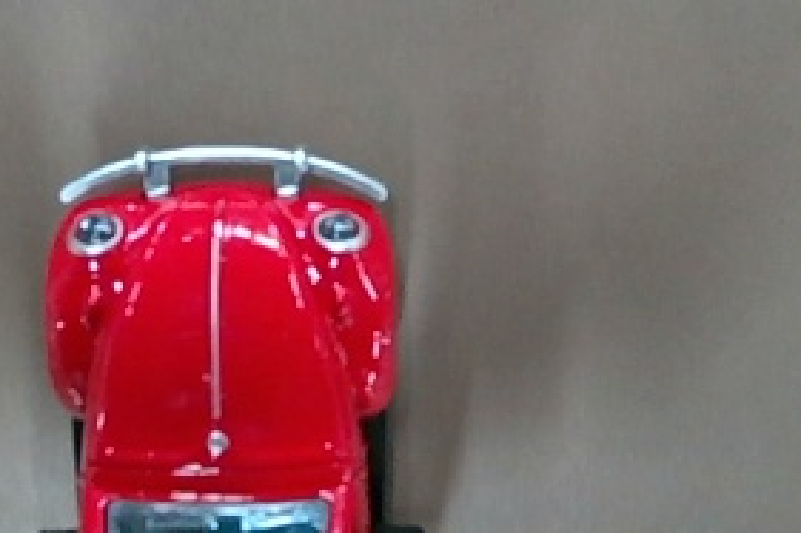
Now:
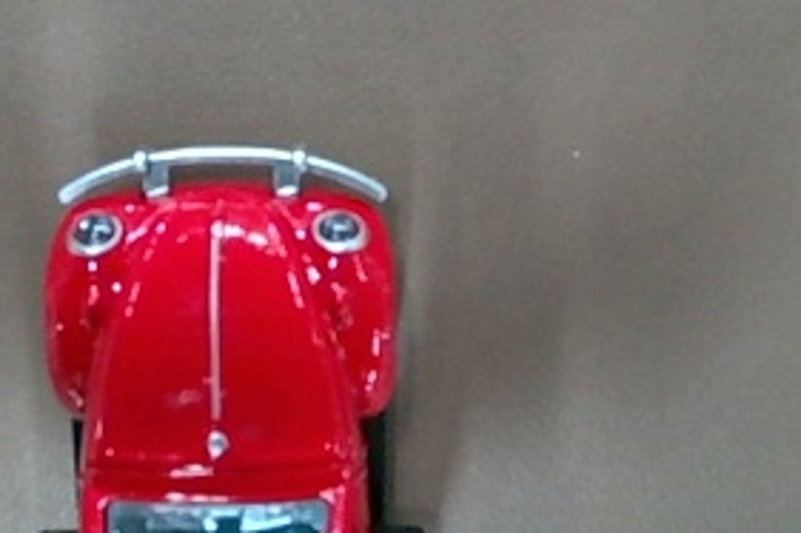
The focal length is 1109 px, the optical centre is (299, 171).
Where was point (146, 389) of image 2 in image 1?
moved
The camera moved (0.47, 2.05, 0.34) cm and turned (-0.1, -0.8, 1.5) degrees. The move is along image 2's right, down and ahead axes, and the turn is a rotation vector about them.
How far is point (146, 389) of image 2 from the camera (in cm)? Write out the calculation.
Same point in image 1: it moved, so can't triangulate
Depth: about 13.0 cm
